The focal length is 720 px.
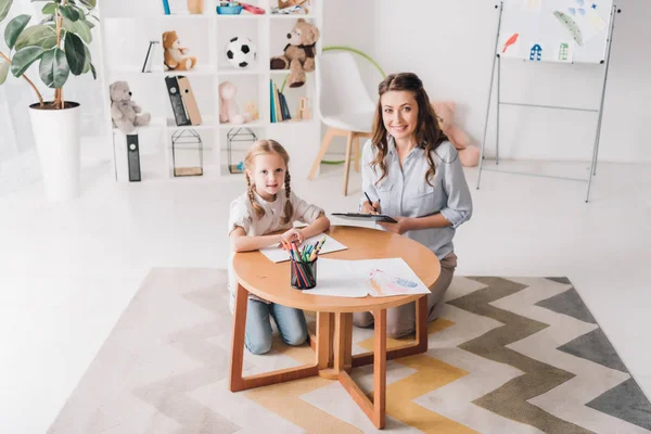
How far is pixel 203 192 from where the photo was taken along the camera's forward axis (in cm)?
405

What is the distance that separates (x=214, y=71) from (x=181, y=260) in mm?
1439

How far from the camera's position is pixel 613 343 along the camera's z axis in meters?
2.51

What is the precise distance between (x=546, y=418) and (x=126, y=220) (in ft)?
7.53

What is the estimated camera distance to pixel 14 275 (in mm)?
2967

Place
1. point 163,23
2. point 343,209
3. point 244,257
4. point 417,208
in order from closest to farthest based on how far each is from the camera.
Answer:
point 244,257
point 417,208
point 343,209
point 163,23

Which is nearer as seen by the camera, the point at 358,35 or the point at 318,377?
the point at 318,377

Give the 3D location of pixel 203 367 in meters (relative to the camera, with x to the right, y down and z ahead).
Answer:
(-0.39, 0.47, 2.28)

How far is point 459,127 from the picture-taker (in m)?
4.81

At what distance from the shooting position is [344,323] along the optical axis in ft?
7.19

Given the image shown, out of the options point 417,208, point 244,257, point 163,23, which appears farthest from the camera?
point 163,23

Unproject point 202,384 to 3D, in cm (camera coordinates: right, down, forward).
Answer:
(-37, 51, 218)

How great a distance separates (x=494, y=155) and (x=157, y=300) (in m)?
2.88

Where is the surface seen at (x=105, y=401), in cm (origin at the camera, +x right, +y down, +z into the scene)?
(-63, 53, 208)

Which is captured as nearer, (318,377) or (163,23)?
(318,377)

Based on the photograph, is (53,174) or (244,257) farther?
(53,174)

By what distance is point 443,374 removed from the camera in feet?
7.45

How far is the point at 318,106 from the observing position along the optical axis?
4.11 metres

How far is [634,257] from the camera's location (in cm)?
327

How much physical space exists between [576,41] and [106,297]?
276 centimetres

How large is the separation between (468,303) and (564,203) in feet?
4.90

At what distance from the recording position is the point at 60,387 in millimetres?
2170

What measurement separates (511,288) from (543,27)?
1733 millimetres
